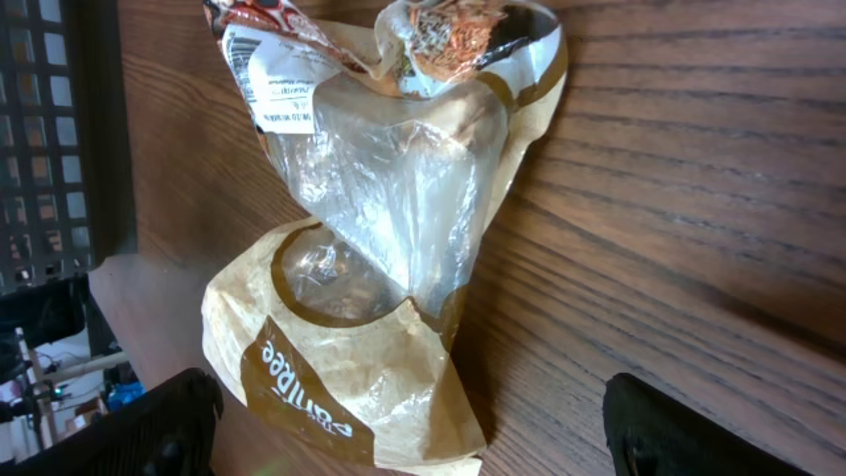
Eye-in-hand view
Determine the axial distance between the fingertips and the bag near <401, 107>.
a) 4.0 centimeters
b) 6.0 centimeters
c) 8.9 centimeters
b) 6.0 centimeters

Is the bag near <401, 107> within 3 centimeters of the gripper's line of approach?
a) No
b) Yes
a) No

